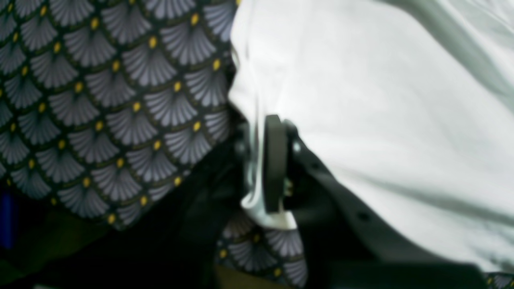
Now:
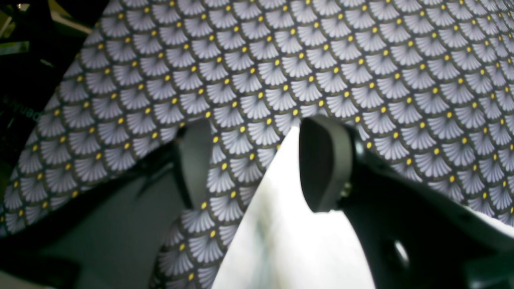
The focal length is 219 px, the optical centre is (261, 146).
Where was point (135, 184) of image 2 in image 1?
on the gripper
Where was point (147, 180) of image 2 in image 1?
on the gripper
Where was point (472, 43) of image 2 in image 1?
out of view
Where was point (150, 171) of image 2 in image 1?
on the gripper
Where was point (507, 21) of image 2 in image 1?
out of view
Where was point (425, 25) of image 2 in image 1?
out of view
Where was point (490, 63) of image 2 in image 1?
out of view
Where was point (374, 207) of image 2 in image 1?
on the gripper
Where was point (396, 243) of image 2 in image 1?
on the gripper
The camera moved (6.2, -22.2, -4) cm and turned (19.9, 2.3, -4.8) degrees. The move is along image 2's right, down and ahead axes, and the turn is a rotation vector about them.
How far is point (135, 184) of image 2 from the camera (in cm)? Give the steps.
Match in image 1: it moves with the camera, so can't triangulate
Estimated depth ≈ 6.6 cm
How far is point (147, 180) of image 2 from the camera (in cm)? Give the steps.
Match in image 1: it moves with the camera, so can't triangulate
Estimated depth ≈ 7.0 cm
